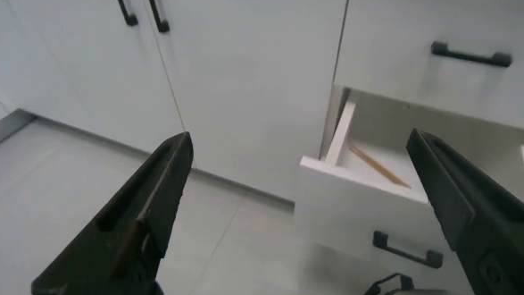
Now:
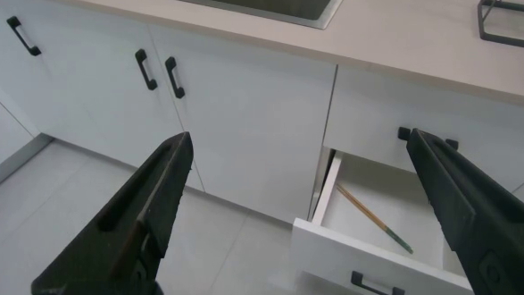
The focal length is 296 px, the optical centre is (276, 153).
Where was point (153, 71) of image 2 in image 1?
[132, 1]
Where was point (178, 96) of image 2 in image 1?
[161, 30]
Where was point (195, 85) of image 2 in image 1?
[180, 14]
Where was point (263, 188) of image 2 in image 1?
[263, 154]
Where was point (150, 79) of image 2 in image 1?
[129, 13]
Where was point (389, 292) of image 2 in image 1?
[423, 256]
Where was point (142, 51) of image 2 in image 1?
out of view
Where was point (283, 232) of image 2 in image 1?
[285, 214]
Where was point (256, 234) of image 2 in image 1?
[255, 217]
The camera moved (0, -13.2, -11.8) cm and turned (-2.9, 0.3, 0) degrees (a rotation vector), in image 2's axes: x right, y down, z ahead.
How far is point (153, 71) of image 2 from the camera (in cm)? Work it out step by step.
Same point in image 1: (132, 1)
Lens distortion: small
Corrected for the turn = (132, 1) rotated by (2.9, -0.3, 0) degrees = (126, -19)
Parallax in y = -19 - 71 = -90 px
Pixels from centre = -19 - 153 = -172 px
Depth = (focal length × move down - pixels from centre × move ahead) / parallax = (296 × (-13.2) - (-172) × (-11.8)) / (-90) = (-3907.2 - 2029.6) / (-90) = -5936.8 / (-90) = 66.0 cm
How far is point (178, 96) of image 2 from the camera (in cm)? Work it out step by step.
Same point in image 1: (161, 30)
Lens distortion: small
Corrected for the turn = (161, 30) rotated by (2.9, -0.3, 0) degrees = (157, 12)
Parallax in y = 12 - 96 = -84 px
Pixels from centre = 12 - 153 = -141 px
Depth = (focal length × move down - pixels from centre × move ahead) / parallax = (296 × (-13.2) - (-141) × (-11.8)) / (-84) = (-3907.2 - 1663.8) / (-84) = -5571 / (-84) = 66.3 cm
